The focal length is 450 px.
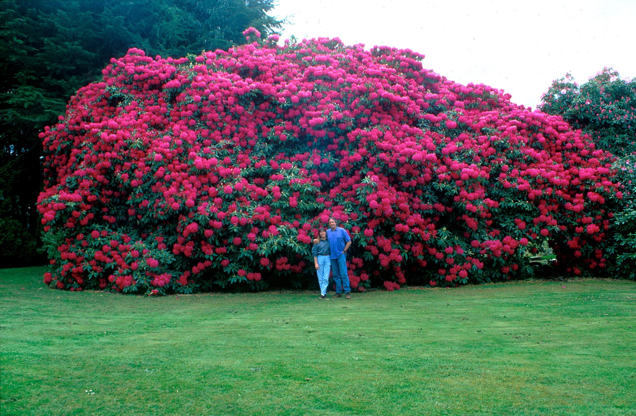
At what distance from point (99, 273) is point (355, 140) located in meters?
6.11

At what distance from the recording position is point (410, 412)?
349 cm

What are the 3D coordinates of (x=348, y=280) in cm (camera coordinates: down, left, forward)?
(142, -60, 891)

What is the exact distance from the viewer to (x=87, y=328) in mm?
5797

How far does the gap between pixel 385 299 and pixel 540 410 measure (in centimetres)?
491

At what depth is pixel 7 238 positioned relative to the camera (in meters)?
13.6

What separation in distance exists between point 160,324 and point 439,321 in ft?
12.7

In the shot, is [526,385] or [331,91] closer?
[526,385]

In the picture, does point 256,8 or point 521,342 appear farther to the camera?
point 256,8

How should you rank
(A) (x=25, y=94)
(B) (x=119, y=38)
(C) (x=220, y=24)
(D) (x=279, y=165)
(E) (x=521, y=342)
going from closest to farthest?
(E) (x=521, y=342)
(D) (x=279, y=165)
(A) (x=25, y=94)
(B) (x=119, y=38)
(C) (x=220, y=24)

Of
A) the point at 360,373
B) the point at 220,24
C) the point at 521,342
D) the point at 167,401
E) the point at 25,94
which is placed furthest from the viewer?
the point at 220,24

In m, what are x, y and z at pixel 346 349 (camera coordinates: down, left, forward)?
(1.55, -0.31, 4.98)

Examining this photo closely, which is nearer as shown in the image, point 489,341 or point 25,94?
point 489,341

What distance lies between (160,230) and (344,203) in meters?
4.02

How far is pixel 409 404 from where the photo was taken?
3.62m

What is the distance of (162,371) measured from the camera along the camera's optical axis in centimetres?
422

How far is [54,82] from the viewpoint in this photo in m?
14.3

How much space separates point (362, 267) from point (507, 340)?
4.59 metres

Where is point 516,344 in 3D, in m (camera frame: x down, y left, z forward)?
(1.56, -2.27, 5.19)

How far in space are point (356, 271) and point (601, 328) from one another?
470 centimetres

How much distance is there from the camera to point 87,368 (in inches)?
164

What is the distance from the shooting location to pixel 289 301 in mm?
8383

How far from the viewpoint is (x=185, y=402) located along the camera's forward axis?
11.8 ft
